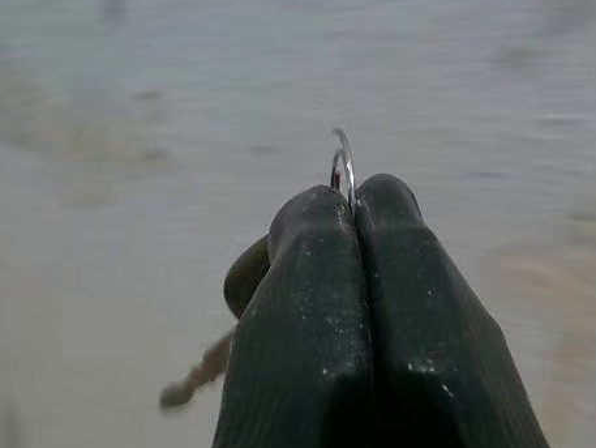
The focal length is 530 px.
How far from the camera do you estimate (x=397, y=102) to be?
16.5 cm

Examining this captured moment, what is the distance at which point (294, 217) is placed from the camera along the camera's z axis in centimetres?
7.9

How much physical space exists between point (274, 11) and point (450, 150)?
2.85 inches

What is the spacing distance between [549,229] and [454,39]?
0.067 meters

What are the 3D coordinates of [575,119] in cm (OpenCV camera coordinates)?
(8.1, -3.0, 14.8)

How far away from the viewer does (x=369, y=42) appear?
0.160 meters

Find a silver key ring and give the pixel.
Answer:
(344,163)

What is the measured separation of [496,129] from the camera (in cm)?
15.8

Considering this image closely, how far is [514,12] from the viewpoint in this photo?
0.141m

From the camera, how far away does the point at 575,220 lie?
16.1 cm

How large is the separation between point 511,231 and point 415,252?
115mm

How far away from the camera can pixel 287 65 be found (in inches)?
6.82

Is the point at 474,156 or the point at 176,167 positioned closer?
the point at 474,156

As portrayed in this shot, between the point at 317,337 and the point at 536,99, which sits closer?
the point at 317,337

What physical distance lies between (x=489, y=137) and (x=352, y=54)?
5.0 cm

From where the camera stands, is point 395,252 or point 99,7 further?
point 99,7

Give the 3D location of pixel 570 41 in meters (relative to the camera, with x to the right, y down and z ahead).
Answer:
(0.076, -0.051, 0.140)

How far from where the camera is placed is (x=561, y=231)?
164mm
